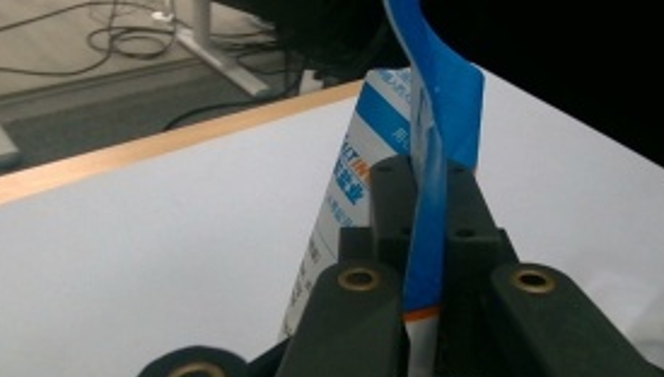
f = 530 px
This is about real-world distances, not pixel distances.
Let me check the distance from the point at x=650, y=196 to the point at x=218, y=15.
2145mm

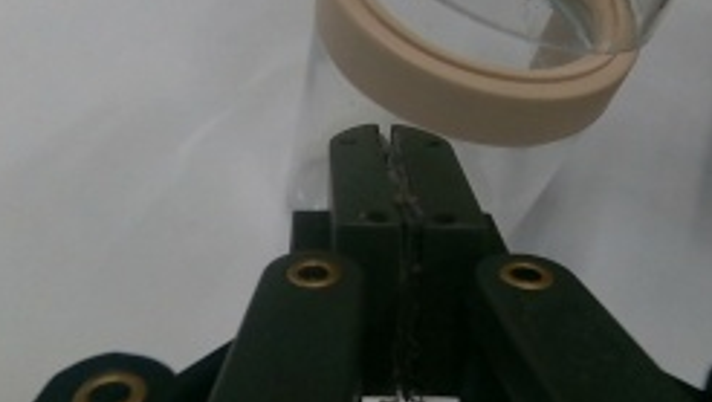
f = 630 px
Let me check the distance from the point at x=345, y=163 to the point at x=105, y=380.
56mm

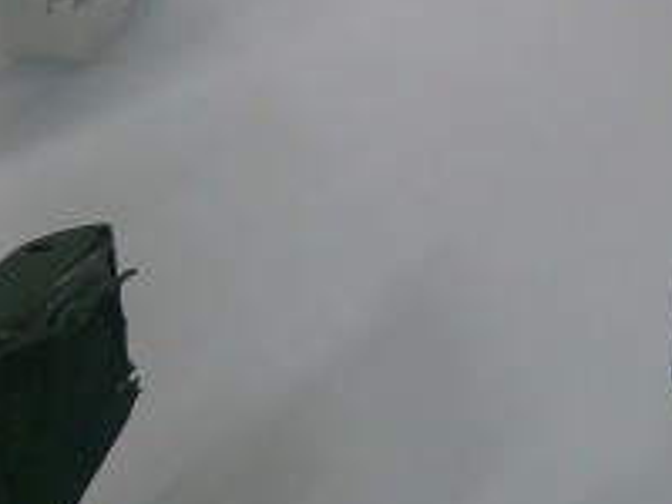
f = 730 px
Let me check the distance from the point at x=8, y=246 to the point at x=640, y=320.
150mm

